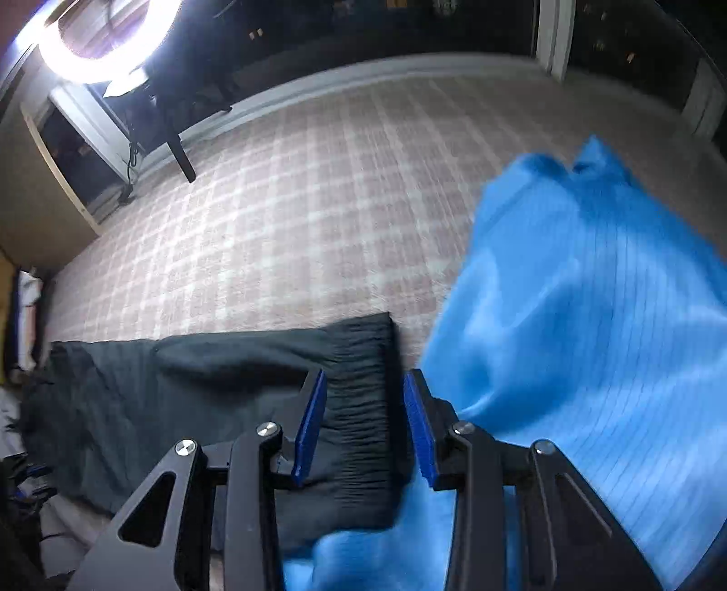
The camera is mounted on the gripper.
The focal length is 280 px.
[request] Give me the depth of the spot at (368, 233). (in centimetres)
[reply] about 20 centimetres
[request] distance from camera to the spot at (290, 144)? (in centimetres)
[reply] about 27 centimetres
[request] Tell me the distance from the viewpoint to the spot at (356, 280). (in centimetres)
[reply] about 19 centimetres
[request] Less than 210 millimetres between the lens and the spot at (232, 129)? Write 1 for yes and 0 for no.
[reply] 0
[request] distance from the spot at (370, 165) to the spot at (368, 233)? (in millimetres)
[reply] about 79 millimetres
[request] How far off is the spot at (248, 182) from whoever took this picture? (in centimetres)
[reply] about 26 centimetres
